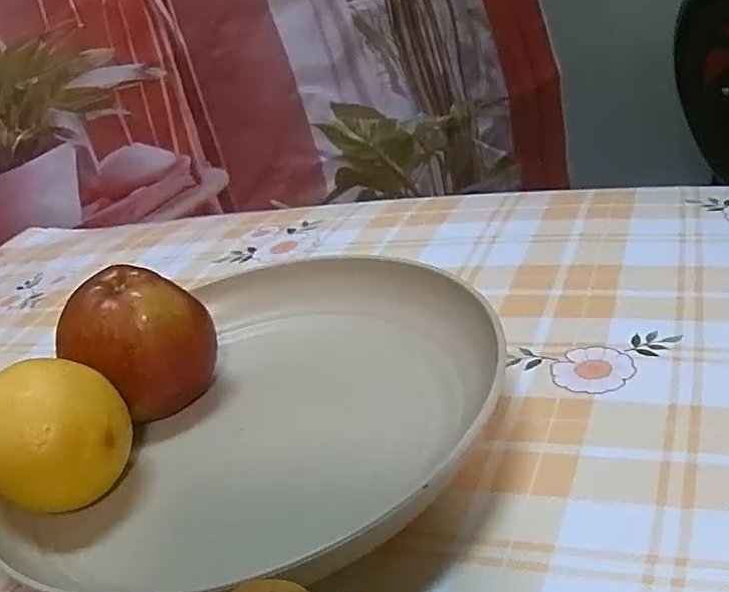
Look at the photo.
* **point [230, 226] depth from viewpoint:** 50.7 cm
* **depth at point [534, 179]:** 103.7 cm
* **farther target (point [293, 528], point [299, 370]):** Point [299, 370]
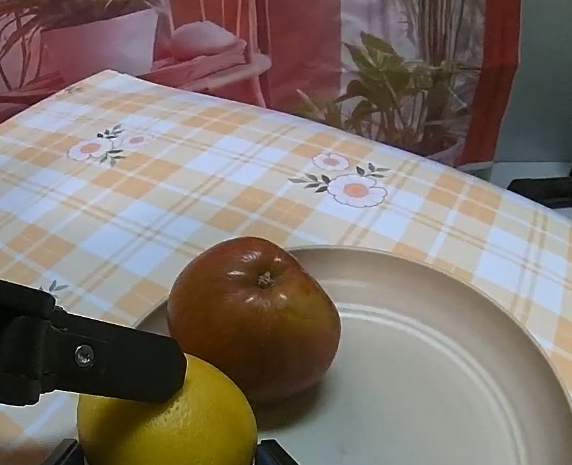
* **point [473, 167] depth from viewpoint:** 95.3 cm
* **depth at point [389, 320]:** 22.5 cm
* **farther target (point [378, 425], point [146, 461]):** Point [378, 425]
